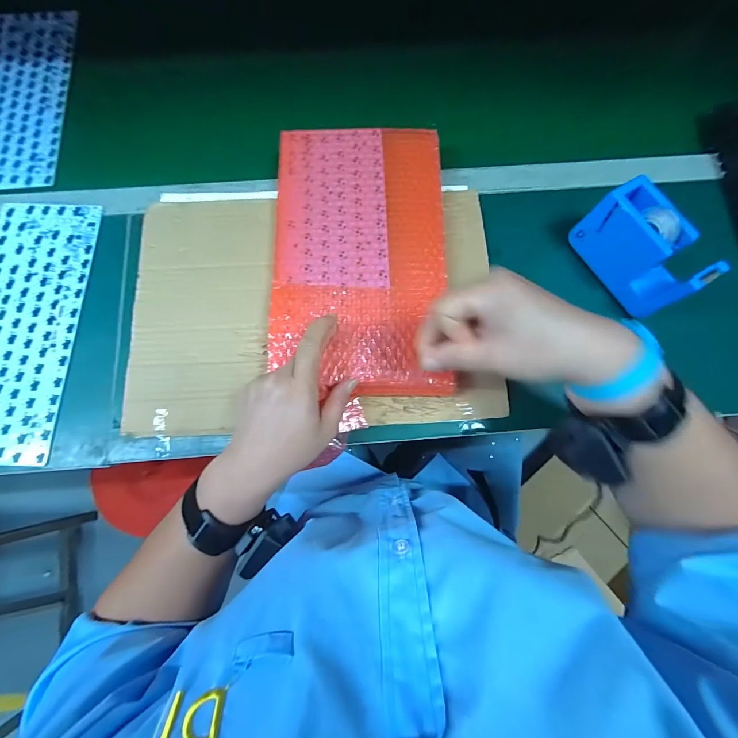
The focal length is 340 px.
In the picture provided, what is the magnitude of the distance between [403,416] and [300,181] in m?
0.294

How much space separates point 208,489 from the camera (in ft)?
0.941

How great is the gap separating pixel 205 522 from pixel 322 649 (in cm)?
14.2

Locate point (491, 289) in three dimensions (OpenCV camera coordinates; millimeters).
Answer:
(82, -53, 227)

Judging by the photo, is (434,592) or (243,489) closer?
(434,592)

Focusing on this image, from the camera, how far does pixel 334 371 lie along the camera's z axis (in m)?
0.344

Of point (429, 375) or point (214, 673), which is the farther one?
point (429, 375)

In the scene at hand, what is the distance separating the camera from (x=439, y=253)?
15.04 inches

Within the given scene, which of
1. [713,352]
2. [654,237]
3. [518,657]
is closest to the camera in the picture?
[518,657]

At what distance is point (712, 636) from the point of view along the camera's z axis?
0.650 feet

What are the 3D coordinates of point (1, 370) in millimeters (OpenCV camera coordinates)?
(-403, 2, 373)

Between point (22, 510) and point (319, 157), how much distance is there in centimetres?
173.2

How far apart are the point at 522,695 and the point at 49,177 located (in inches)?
27.40

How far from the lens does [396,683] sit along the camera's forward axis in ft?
0.591

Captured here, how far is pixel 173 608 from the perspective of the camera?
0.298 m

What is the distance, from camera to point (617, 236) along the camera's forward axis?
14.31 inches

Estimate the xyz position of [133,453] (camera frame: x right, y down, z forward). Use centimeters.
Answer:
(-24.8, 8.8, 35.7)

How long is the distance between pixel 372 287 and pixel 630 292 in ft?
0.960

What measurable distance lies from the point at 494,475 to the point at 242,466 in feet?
1.444

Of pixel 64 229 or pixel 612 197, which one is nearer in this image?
pixel 612 197

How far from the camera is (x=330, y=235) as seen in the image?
1.247 ft

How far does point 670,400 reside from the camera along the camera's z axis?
233mm

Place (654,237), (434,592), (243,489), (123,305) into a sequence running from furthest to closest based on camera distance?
(123,305)
(654,237)
(243,489)
(434,592)
